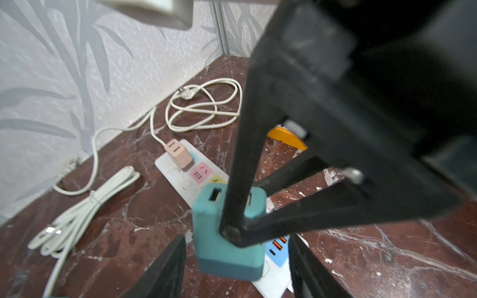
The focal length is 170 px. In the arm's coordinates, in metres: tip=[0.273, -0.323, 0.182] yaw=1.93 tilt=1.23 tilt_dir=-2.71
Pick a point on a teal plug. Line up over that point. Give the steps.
Teal plug: at (224, 260)
Where the gripper would land: (236, 245)
Error right in the picture: about -0.007 m
Error up in the picture: about -0.006 m
Picture right, in the arm's axes = (cos(yaw), sin(yaw)) = (cos(1.93), sin(1.93)) = (-0.352, 0.936)
Picture up, in the arm's axes = (-sin(yaw), cos(yaw)) = (-0.936, -0.352)
Move = error right * picture right + error up * picture up = -0.007 * (-0.352, 0.936) + (-0.006) * (-0.936, -0.352) = (0.008, -0.004) m
Target = tip + move = (0.273, -0.323) + (0.008, -0.004) = (0.281, -0.327) m
Distance to move = sqrt(0.008^2 + (-0.004)^2) = 0.009 m
Lined up already (within 0.02 m)? 0.009 < 0.02, so yes
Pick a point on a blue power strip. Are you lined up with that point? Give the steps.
Blue power strip: at (275, 246)
Where the gripper would land: (236, 245)
Error right in the picture: about 0.026 m
Error up in the picture: about 0.034 m
Picture right, in the arm's axes = (cos(yaw), sin(yaw)) = (cos(1.93), sin(1.93)) = (-0.352, 0.936)
Picture up, in the arm's axes = (-sin(yaw), cos(yaw)) = (-0.936, -0.352)
Move = error right * picture right + error up * picture up = 0.026 * (-0.352, 0.936) + 0.034 * (-0.936, -0.352) = (-0.041, 0.012) m
Target = tip + move = (0.273, -0.323) + (-0.041, 0.012) = (0.232, -0.311) m
Distance to move = sqrt((-0.041)^2 + 0.012^2) = 0.043 m
Lined up (within 0.02 m)? 0.043 >= 0.02, so no
